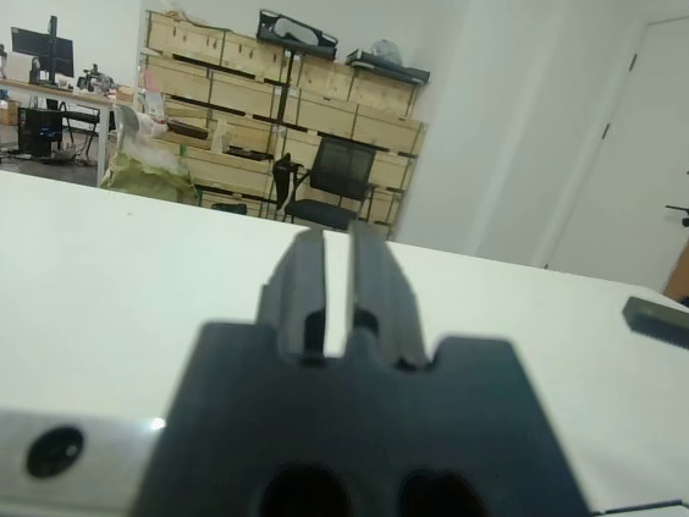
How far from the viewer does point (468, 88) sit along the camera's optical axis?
2.253 m

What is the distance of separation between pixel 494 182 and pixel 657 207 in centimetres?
87.1

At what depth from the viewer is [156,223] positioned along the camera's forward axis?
46.0 centimetres

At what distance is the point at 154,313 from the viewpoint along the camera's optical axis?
0.277 m

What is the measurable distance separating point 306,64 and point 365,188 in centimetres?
93.0

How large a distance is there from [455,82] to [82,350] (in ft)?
8.095

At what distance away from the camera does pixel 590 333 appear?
44.9 cm

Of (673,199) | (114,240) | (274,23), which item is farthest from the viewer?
(274,23)

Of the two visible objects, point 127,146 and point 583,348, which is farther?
point 127,146

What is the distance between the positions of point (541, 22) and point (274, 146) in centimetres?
178.8

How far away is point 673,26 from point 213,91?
2644mm

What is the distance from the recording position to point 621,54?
2.182 metres

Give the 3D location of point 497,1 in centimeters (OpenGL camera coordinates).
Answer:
(88.7, 148.7, -210.8)

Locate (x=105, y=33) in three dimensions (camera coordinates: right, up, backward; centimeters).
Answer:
(-209.3, 197.3, -309.5)

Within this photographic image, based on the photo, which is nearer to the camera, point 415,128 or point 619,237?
point 619,237

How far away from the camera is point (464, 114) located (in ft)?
7.531

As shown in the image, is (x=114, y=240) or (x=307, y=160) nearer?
(x=114, y=240)

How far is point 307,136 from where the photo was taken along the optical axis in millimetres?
2470

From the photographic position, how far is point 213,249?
0.423 m

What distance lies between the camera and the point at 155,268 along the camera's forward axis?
1.138ft

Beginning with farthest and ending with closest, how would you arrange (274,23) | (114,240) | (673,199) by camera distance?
1. (274,23)
2. (673,199)
3. (114,240)

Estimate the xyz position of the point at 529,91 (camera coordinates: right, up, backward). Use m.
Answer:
(1.137, 1.030, -2.249)

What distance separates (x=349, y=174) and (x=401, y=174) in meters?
0.454
